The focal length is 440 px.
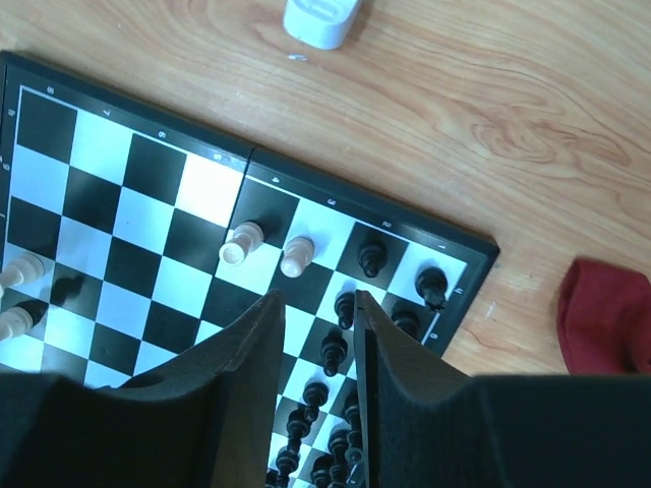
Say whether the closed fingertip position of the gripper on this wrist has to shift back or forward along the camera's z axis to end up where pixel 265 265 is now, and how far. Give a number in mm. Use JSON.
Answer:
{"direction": "forward", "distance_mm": 101}

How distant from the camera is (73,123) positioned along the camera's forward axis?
23.7 cm

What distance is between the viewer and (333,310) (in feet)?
0.835

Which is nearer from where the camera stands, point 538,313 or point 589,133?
point 589,133

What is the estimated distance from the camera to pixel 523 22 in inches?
8.11

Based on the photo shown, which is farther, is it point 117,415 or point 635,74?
point 635,74

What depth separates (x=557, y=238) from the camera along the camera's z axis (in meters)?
0.239

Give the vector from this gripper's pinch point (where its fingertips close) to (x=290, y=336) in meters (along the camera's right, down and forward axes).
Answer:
(-0.019, 0.037, 0.115)

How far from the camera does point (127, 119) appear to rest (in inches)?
9.14

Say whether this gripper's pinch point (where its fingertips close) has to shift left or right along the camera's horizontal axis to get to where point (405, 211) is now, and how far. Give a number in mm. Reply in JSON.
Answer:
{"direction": "right", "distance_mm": 45}

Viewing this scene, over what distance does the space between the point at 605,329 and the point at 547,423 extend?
0.259 meters

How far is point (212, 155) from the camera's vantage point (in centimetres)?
23.3

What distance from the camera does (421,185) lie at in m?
0.240

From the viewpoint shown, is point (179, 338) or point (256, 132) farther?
point (179, 338)

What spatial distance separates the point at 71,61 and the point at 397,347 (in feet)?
0.815

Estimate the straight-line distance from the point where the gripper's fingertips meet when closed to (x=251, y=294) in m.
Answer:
0.117

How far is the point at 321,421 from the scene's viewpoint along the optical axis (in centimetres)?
28.4

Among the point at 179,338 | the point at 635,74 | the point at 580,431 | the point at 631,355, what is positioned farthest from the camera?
the point at 179,338

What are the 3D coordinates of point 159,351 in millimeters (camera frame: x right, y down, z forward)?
(-106, 69, 282)

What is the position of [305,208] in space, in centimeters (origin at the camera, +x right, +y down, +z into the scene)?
(-1.1, -1.9, 23.6)

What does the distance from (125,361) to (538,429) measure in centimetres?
30.3

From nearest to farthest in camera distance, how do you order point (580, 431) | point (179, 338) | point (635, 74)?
point (580, 431) < point (635, 74) < point (179, 338)

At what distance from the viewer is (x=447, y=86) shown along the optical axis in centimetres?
22.0

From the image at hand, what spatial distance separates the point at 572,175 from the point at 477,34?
8.8 cm

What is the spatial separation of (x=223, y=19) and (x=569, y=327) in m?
0.248

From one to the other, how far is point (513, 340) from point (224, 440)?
0.235 meters

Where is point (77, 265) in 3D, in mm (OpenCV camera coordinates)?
(-150, 13, 268)
